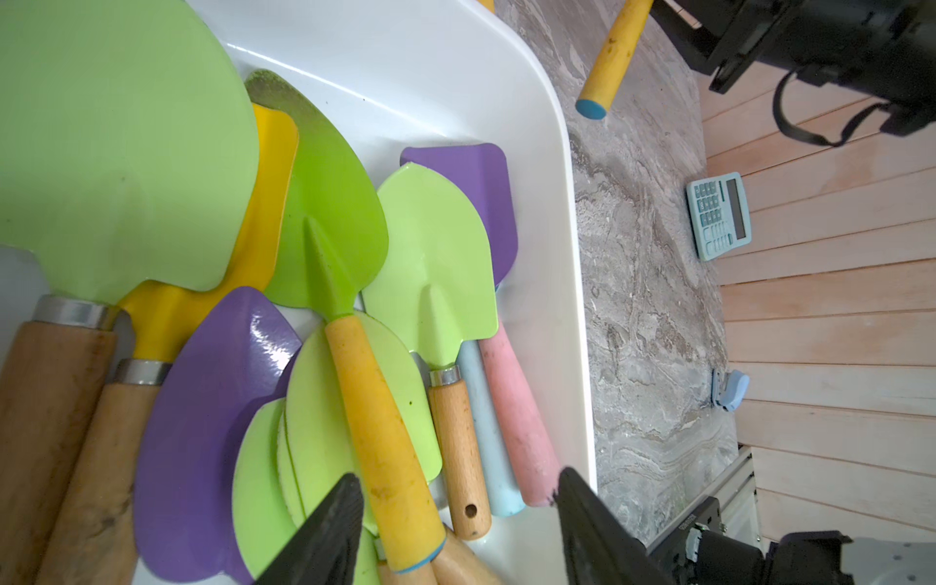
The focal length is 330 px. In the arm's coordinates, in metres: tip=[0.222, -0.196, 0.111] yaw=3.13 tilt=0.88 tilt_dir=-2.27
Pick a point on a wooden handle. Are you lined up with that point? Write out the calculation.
Wooden handle: at (92, 549)
Spot straight below the gripper: (383, 447)
Gap right in the picture ≈ -0.084 m
Gap up in the picture ≈ -0.016 m
Picture right, in the arm's axes = (cos(yaw), sin(yaw)) = (cos(3.13), sin(3.13)) = (-1.000, 0.012)
Picture up, in the arm's axes = (-sin(yaw), cos(yaw)) = (-0.012, -1.000)
Move = gap right × picture right + gap up × picture up = -0.084 × (-1.000, 0.012) + (-0.016) × (-0.012, -1.000) = (0.084, 0.015) m
New position = tip + move = (0.222, -0.196) + (0.084, 0.015) = (0.306, -0.181) m
Distance to move = √(0.084² + 0.015²) = 0.085 m
Lined up (within 0.02 m)? 0.085 ≥ 0.02, so no
